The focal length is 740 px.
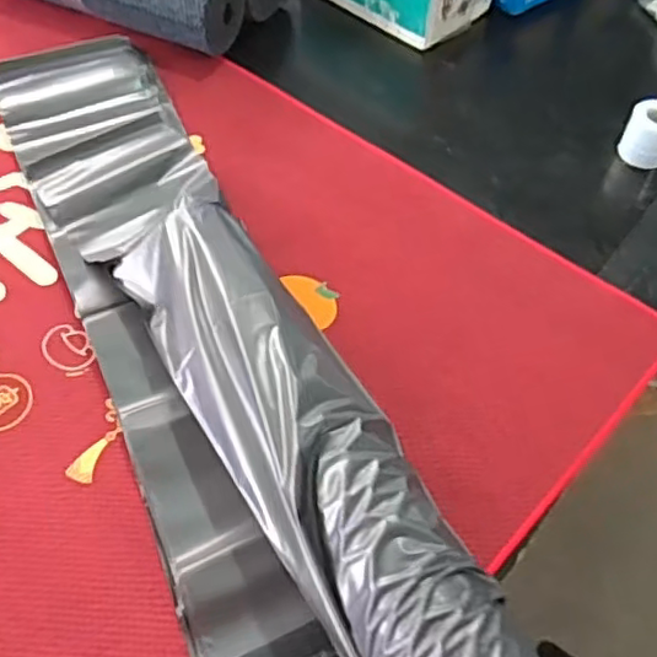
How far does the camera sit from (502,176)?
1.025m

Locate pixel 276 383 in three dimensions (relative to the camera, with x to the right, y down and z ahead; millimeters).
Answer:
(-45, 47, 632)

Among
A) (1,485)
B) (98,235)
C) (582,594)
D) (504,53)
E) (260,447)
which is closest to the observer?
(260,447)

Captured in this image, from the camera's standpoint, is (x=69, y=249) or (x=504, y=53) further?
(x=504, y=53)

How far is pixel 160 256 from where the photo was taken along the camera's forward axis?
779 millimetres

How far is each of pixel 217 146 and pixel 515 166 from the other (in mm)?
407

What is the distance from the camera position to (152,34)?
108.2cm

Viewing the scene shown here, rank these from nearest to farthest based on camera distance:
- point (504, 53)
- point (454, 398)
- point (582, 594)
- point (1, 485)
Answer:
point (1, 485) < point (454, 398) < point (504, 53) < point (582, 594)

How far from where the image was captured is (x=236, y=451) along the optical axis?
0.647 m

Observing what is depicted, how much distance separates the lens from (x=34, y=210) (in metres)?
0.913

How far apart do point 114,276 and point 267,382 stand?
0.869 ft

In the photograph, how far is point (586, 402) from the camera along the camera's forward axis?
78.8 centimetres

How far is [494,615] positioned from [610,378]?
0.367 m

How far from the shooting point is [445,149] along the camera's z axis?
1019 millimetres

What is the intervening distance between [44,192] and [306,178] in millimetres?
333

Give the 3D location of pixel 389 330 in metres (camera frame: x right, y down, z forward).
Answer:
(0.068, 0.003, 0.838)

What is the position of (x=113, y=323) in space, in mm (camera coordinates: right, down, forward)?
(-238, -5, 809)

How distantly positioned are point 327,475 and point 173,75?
731mm

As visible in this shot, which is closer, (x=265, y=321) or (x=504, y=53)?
(x=265, y=321)

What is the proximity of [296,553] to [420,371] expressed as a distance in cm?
29.1

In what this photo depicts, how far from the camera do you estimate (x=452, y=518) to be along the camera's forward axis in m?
0.723

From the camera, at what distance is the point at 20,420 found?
76.7cm

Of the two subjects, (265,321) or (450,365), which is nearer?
(265,321)
